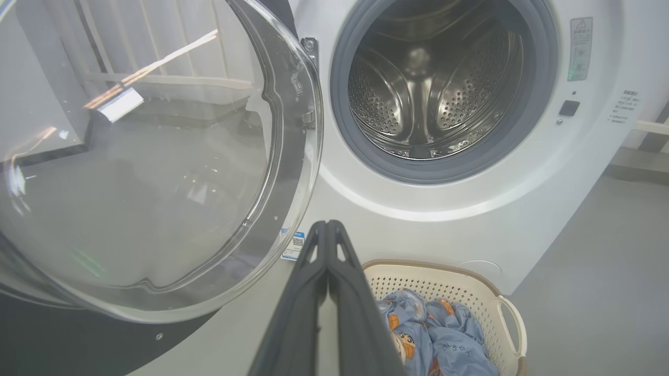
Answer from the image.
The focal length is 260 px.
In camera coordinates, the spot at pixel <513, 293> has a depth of 60.4 centimetres.
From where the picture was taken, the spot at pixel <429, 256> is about 54.6 centimetres away.
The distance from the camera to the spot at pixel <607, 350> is 49.1 centimetres.
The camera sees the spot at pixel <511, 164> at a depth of 42.0 centimetres.
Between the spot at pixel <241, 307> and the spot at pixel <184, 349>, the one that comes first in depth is the spot at pixel <184, 349>.
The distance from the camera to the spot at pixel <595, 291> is 61.0 centimetres.
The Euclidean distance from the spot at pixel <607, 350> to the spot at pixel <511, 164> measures 47.1 centimetres.
